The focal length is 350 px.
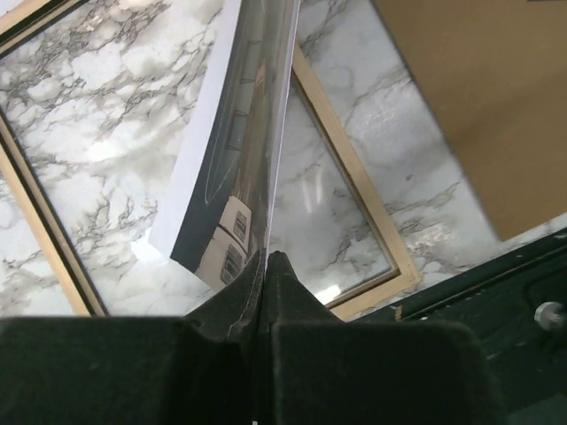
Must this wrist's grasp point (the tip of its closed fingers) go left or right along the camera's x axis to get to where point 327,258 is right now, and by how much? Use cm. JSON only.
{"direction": "right", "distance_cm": 4.8}

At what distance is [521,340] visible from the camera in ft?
1.090

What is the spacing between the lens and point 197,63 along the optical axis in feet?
1.170

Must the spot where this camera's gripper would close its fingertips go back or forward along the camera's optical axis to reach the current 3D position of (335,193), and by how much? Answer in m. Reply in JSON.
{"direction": "forward", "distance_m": 0.198}

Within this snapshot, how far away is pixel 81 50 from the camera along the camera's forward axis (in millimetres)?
369

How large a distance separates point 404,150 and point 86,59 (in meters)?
0.348

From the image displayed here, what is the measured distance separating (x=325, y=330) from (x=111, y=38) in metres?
0.432

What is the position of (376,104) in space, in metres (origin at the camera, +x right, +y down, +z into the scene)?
(0.088, -0.111, 0.339)

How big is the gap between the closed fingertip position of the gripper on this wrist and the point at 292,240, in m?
0.206

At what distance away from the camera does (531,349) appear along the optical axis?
33.1cm

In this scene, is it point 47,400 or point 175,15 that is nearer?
point 47,400

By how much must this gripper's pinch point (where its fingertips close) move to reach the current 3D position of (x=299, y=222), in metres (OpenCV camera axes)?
(0.020, -0.013, 0.204)

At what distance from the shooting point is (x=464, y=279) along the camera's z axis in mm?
340

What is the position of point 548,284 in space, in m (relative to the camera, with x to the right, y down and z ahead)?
(0.251, 0.065, 0.327)

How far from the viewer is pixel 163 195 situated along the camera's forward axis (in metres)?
0.367

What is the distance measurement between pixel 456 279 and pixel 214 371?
34.6cm

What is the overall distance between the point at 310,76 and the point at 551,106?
0.225 m

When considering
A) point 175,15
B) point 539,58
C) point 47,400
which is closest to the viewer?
point 47,400

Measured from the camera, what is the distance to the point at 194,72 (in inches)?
14.06

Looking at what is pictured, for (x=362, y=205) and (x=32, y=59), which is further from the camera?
(x=32, y=59)

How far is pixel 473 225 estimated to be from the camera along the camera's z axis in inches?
13.15

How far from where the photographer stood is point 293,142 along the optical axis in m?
0.350

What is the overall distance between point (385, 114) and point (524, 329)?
0.248 meters

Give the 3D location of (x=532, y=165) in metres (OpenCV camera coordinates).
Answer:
(0.231, -0.049, 0.322)

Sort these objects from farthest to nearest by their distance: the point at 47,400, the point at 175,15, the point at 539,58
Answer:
the point at 175,15, the point at 539,58, the point at 47,400

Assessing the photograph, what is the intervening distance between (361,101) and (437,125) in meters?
0.076
